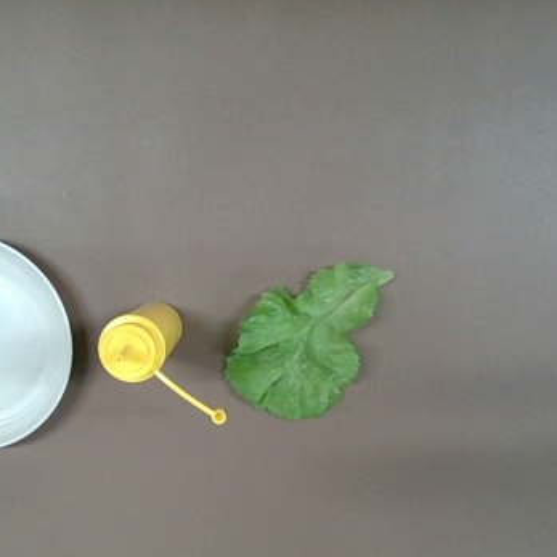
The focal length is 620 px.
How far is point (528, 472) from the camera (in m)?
0.588
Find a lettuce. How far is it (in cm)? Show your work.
Pixel: (305, 344)
Opposite edges: (274, 414), (328, 266)
Apparent span = sqrt((328 - 274)**2 + (414 - 266)**2) = 158 px
Actual span ~ 14.4 cm
Depth = focal length * actual span / apparent span = 620 * 14.4 / 158 = 56.5 cm
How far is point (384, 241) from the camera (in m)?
0.552
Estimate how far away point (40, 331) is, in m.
0.571
